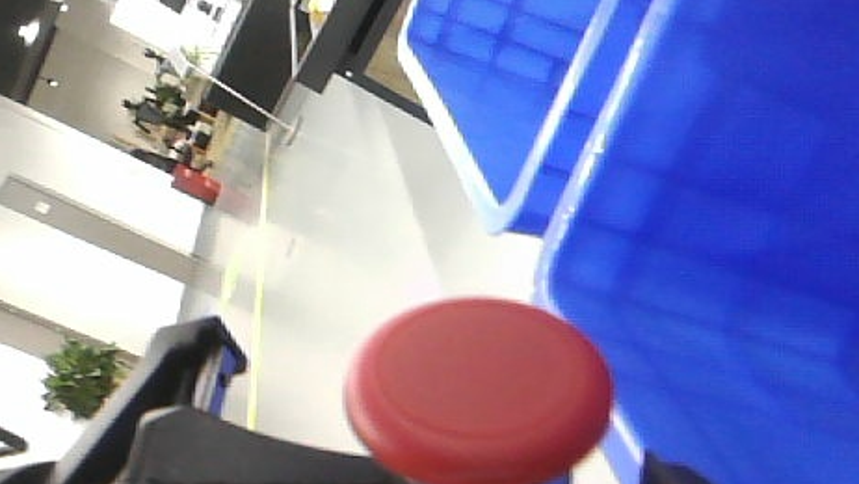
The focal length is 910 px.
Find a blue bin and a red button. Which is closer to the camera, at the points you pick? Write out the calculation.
Blue bin: pixel (761, 242), depth ~ 36.6 cm
Red button: pixel (480, 397), depth ~ 12.8 cm
Comparison: 12.8 < 36.6
Closer: red button
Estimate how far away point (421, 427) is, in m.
0.125
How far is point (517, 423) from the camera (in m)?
0.124
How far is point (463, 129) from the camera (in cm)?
55.6
